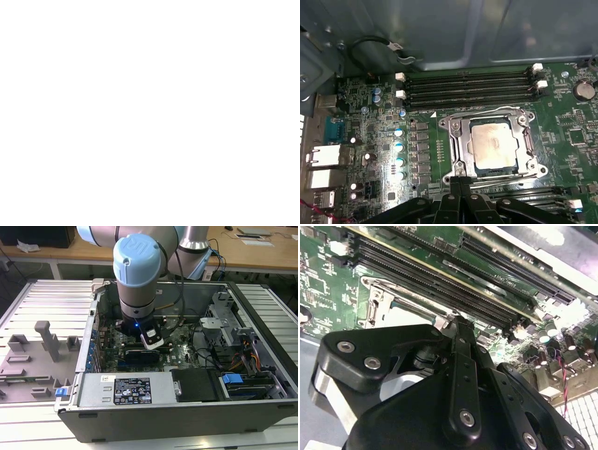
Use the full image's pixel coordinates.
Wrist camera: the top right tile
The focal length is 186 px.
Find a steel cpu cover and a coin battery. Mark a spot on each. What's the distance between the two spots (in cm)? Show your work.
Steel cpu cover: pixel (466, 148), depth ≈ 18.0 cm
Coin battery: pixel (583, 90), depth ≈ 20.1 cm
Offset across the image ≈ 14.5 cm
Depth offset = 20.1 − 18.0 = 2.1 cm
Total distance = √(offset across the image² + depth offset²) = √(14.5² + 2.1²) = 14.7 cm
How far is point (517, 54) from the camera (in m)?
0.201
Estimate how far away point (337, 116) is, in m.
0.192
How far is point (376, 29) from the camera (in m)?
0.152
